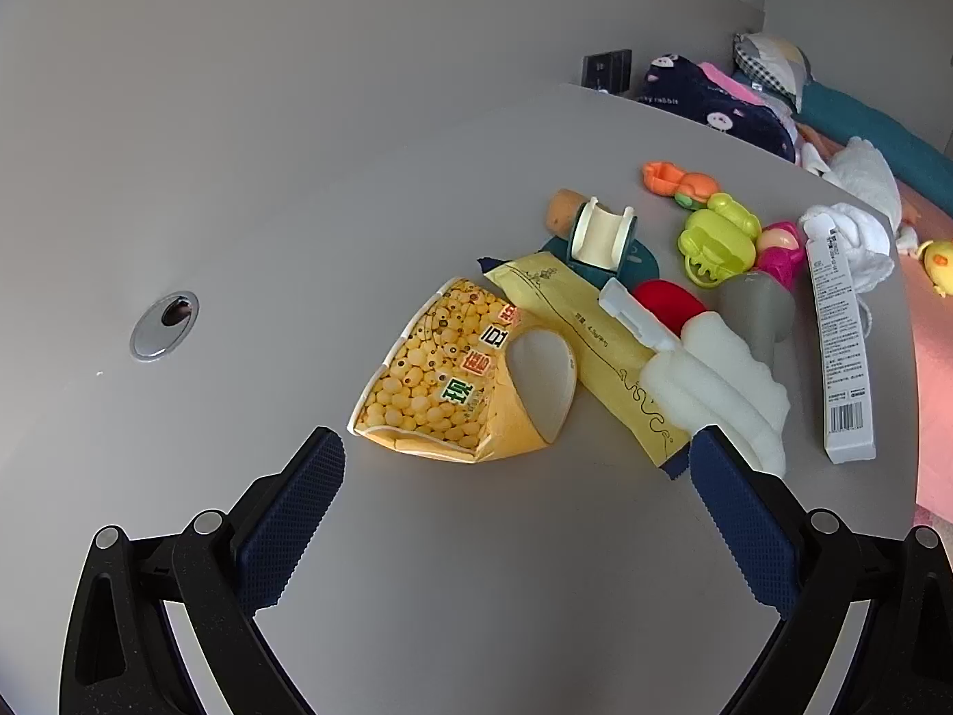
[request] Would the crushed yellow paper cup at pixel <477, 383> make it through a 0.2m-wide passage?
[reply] Yes
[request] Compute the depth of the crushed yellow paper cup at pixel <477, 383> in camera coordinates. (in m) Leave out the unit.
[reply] 0.184
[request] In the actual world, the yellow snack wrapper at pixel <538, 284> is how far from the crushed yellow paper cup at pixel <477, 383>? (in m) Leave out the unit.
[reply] 0.060
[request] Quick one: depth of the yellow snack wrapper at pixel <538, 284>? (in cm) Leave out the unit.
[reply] 21.1
